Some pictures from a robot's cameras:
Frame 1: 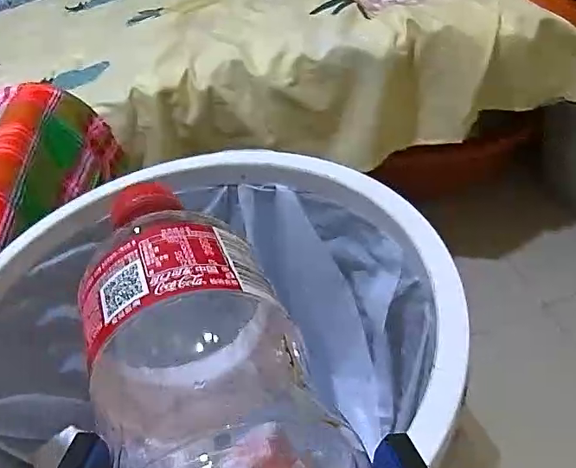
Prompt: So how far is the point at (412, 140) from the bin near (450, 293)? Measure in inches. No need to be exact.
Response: Roughly 22 inches.

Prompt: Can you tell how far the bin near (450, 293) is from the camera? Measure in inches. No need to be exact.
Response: Looks like 7 inches.

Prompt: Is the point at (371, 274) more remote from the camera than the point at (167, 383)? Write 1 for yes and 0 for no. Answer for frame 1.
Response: 1

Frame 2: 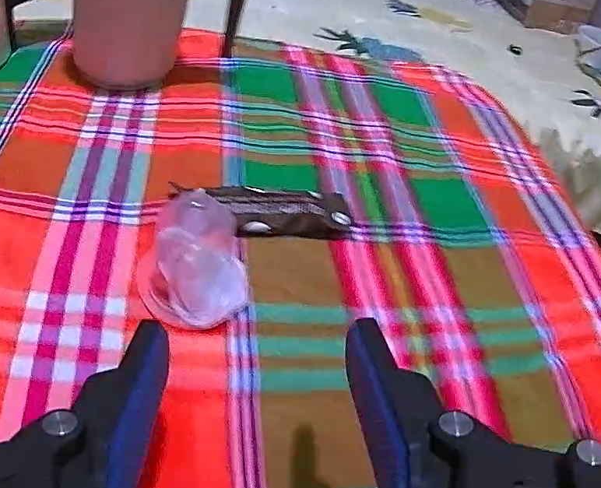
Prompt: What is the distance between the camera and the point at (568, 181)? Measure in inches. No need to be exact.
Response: Approximately 25 inches.

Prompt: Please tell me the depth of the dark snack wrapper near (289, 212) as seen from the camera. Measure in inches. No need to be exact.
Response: Approximately 9 inches.

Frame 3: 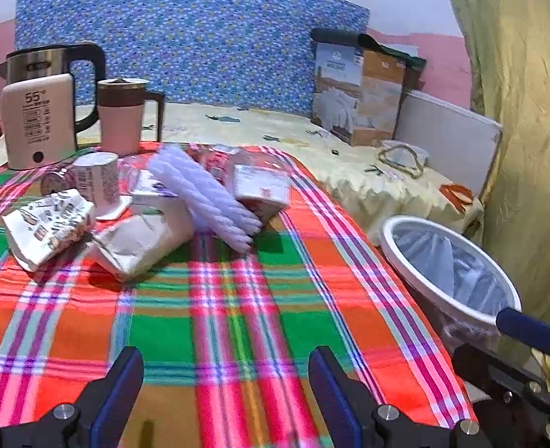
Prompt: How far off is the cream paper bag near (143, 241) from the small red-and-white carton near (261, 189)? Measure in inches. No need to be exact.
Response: Estimated: 4 inches.

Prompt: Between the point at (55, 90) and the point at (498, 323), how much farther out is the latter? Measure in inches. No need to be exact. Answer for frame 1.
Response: I'd say 11 inches.

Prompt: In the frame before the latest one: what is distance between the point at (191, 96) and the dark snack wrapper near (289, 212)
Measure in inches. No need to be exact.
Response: 5 inches or so.

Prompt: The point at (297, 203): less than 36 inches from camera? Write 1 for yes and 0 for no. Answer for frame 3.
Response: 1

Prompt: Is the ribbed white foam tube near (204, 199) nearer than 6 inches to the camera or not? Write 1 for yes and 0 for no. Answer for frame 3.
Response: 0

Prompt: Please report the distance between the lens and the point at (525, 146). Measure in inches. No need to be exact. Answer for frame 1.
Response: The camera is 44 inches from the point at (525, 146).

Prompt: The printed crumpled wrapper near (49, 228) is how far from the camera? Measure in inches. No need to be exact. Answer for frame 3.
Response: 9 inches.

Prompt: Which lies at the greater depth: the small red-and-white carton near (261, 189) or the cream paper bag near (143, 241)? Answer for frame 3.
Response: The small red-and-white carton is farther.

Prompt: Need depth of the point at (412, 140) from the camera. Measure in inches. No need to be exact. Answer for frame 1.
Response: The depth is 28 inches.

